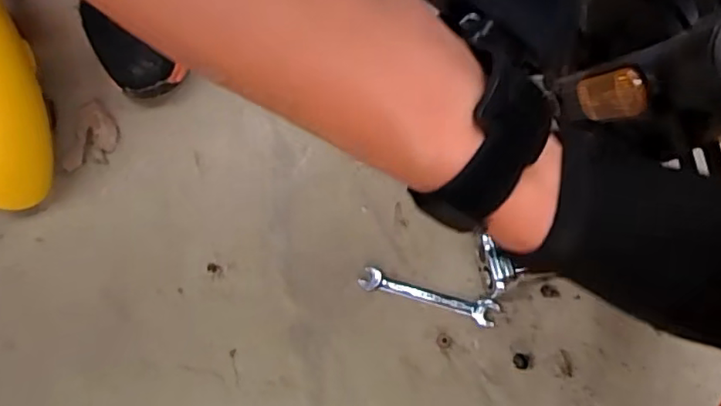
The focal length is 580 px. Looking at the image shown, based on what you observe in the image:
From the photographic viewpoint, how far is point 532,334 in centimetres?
54.5

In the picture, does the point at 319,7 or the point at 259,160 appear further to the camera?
the point at 259,160

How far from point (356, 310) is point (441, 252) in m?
0.10

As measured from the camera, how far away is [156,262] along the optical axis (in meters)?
0.56

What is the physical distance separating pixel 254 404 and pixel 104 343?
0.15 meters

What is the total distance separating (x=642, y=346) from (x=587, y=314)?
54 millimetres

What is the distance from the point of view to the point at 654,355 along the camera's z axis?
1.730 feet

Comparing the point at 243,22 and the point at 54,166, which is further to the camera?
the point at 54,166

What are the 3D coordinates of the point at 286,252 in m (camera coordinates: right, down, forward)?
(-0.072, 0.048, 0.565)

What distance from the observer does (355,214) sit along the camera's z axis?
1.887 feet

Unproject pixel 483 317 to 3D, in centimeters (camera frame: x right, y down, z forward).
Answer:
(11.5, 10.7, 54.3)

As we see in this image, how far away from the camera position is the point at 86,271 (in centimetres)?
55.4

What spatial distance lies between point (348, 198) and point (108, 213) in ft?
0.78

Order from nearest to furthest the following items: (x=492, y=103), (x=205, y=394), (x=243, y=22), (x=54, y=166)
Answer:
(x=243, y=22) < (x=492, y=103) < (x=205, y=394) < (x=54, y=166)

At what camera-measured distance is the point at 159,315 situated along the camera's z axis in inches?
21.36

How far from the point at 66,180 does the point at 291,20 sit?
49.7 cm

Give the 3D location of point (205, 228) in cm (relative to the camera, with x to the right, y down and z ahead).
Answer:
(-15.2, 2.5, 57.2)

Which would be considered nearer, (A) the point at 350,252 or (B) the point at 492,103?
(B) the point at 492,103

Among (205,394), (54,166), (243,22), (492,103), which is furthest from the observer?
(54,166)

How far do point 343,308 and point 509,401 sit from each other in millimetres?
173

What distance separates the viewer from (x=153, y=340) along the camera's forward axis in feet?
1.75

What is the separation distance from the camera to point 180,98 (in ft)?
2.00

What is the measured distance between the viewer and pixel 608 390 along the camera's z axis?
1.716 ft
